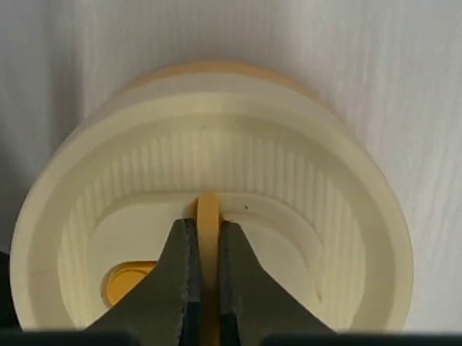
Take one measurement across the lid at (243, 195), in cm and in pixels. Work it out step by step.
True size ≈ 9.9 cm
Endpoints: (28, 194), (396, 197)
Size in the image = √((396 − 28)² + (197 − 194)²) = 368 px
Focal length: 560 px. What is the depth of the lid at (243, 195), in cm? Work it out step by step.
Distance from the camera = focal length × true size ÷ size in the image = 560 × 9.9 ÷ 368 = 15.1 cm
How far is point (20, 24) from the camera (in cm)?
19.8
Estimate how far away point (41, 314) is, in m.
0.163
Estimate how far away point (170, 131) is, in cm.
14.4
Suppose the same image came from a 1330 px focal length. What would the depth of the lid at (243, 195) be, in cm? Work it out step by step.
Distance from the camera = focal length × true size ÷ size in the image = 1330 × 9.9 ÷ 368 = 35.8 cm
